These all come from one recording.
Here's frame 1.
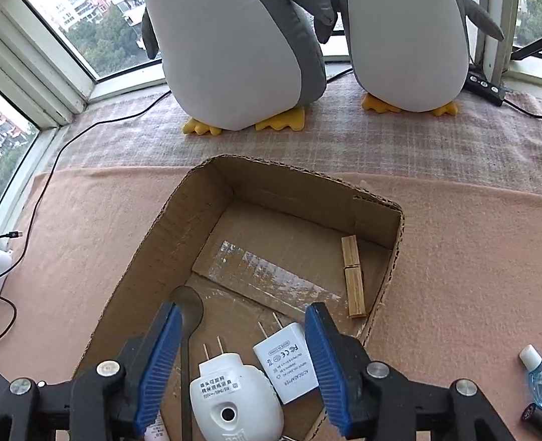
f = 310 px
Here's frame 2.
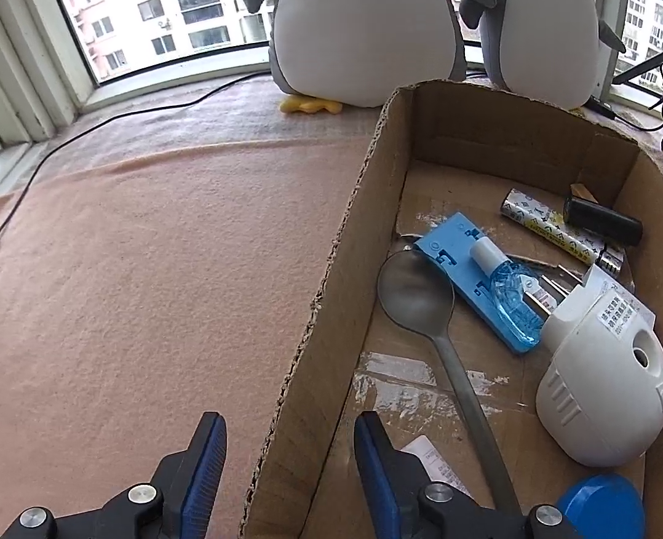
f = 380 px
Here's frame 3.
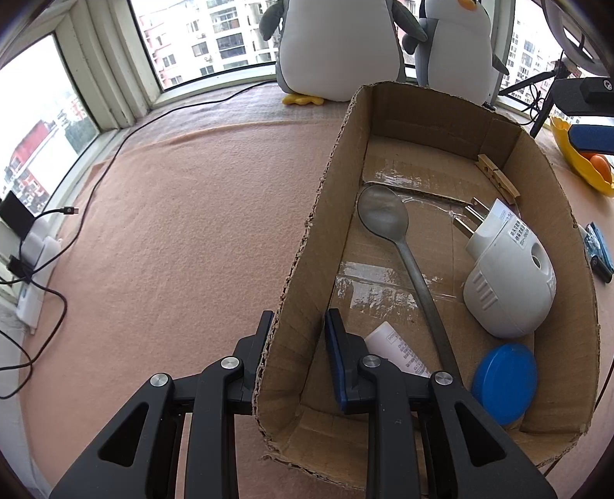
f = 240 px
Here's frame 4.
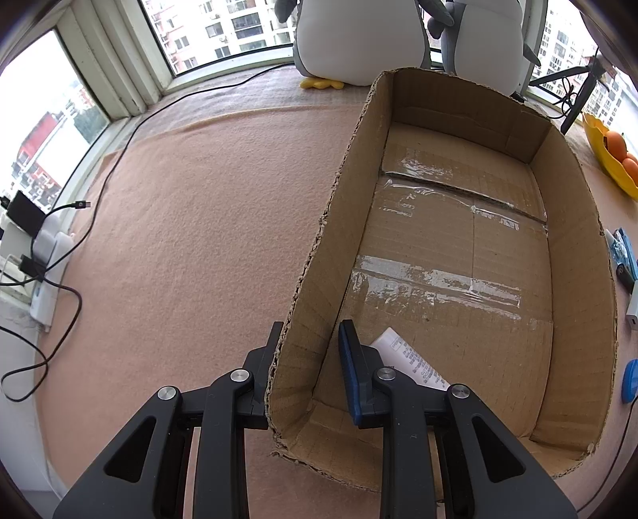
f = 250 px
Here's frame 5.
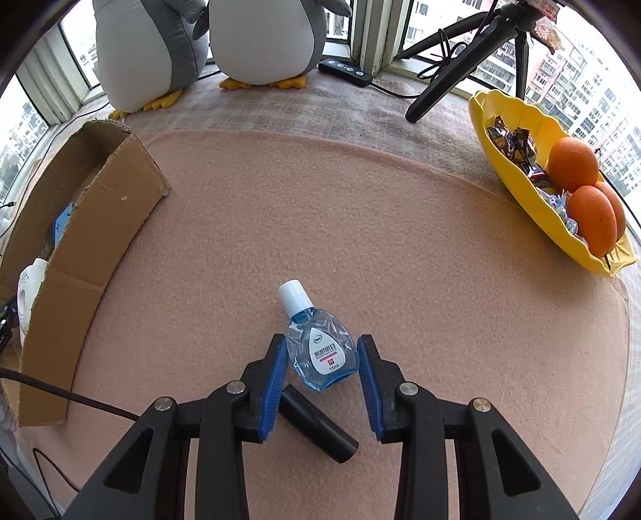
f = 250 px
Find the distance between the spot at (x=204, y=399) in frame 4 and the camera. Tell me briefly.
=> Maybe 0.070 m.
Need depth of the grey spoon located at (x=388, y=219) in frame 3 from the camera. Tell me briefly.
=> Close to 0.155 m.
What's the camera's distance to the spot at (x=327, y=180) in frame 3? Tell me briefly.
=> Its depth is about 0.106 m.
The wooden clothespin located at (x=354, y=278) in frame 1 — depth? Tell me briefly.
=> 0.210 m.
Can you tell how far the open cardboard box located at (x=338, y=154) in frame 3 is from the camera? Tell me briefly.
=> The depth is 0.118 m.
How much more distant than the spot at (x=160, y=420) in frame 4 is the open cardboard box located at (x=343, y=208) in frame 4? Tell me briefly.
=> About 0.059 m further away.
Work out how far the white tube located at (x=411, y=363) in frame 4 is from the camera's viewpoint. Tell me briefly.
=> That's 0.101 m.
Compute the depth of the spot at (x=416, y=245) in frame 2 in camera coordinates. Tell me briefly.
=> 0.190 m.
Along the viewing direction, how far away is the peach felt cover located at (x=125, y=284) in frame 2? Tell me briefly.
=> It's about 0.208 m away.
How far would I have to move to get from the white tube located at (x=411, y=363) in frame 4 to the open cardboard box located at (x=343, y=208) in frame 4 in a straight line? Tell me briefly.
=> ~0.079 m
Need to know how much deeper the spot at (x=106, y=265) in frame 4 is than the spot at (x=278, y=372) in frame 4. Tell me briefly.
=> Something like 0.109 m.
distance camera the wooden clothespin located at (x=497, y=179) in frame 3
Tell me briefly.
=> It's roughly 0.163 m from the lens.
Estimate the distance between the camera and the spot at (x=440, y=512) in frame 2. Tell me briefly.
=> Estimated at 0.065 m.
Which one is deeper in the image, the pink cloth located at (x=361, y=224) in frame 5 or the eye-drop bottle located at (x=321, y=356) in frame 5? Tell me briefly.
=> The pink cloth, I'd say.
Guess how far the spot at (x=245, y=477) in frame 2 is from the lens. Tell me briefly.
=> Close to 0.135 m.
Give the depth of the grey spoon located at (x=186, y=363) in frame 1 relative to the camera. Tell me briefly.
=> That's 0.229 m.
